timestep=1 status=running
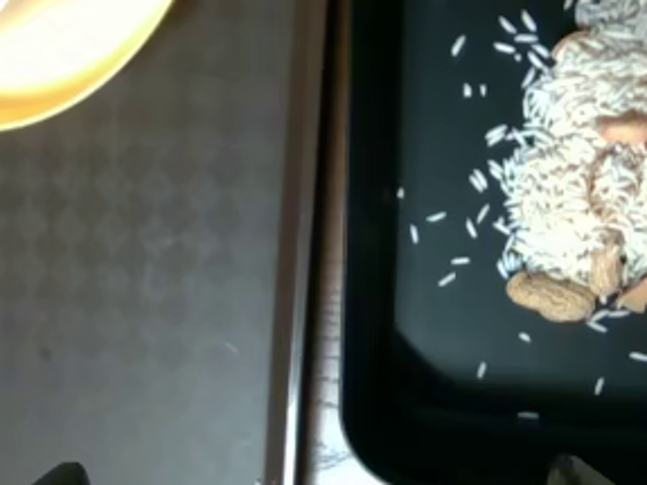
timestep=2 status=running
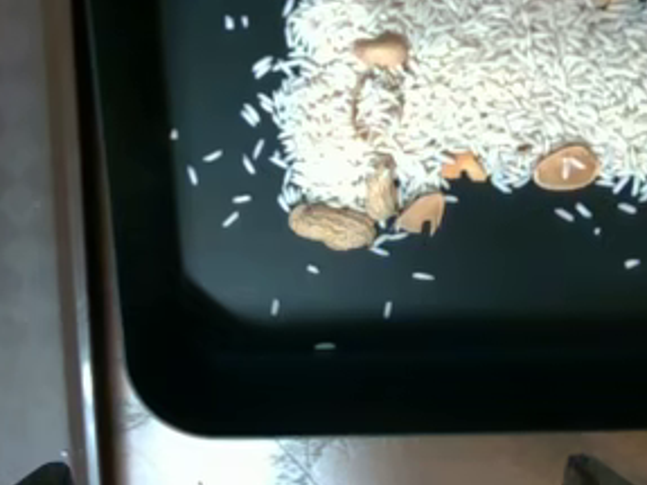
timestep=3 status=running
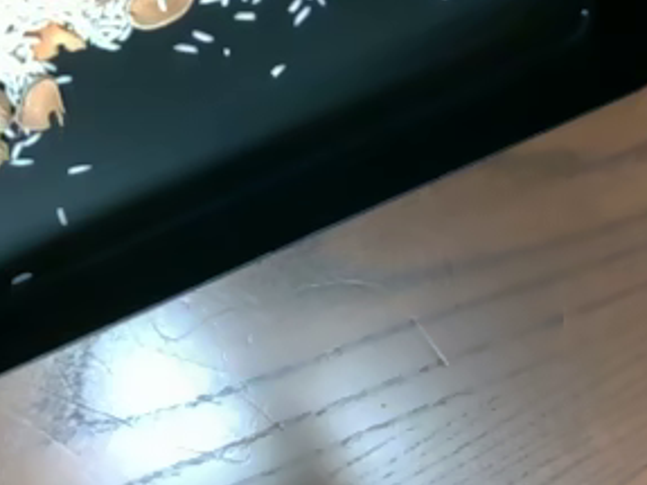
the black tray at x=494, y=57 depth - 0.232 meters
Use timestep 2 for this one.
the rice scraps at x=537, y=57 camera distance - 0.221 meters
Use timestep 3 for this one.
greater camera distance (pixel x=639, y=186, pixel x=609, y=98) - pixel x=639, y=186
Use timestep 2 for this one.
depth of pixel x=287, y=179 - 0.236 meters
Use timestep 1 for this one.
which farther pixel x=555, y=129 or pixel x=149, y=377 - pixel x=149, y=377
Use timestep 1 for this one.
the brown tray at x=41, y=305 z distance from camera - 0.283 meters
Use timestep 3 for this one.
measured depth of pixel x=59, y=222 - 0.226 meters
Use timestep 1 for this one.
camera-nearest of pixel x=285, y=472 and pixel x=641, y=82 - pixel x=641, y=82
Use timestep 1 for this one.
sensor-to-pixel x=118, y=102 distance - 0.262 meters
